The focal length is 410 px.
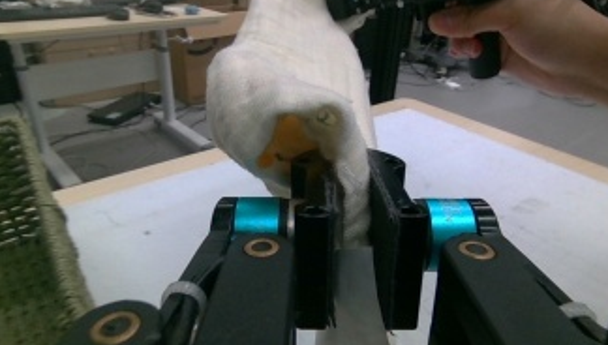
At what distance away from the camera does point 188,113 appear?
2411 millimetres

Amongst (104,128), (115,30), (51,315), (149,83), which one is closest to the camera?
(51,315)

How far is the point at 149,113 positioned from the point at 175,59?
380mm

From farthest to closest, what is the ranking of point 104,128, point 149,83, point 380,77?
point 149,83
point 104,128
point 380,77

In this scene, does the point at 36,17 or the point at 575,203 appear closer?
the point at 575,203

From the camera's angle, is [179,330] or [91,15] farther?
[91,15]

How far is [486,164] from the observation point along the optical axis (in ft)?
1.855

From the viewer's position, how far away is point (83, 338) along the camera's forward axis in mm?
54

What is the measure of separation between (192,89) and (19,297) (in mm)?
2291

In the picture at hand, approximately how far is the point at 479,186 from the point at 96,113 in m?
2.231

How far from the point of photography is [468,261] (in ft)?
0.223

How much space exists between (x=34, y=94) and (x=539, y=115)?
2.897 meters

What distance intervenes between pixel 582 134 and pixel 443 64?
1.352 metres

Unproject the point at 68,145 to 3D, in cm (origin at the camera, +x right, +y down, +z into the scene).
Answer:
(-116.2, -13.5, 200.0)

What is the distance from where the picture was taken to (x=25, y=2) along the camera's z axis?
146.3 centimetres

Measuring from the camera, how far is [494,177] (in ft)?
1.751

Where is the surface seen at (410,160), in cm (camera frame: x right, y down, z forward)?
(14.7, -1.7, 56.5)

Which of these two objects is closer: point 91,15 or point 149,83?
point 91,15

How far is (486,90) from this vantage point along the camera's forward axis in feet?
10.325

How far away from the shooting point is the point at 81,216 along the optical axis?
0.421 metres

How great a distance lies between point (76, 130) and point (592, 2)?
7.677ft

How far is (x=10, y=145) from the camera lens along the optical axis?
33.3 cm

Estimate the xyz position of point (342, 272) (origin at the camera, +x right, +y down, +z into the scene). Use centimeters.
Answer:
(0.8, 2.2, 8.8)
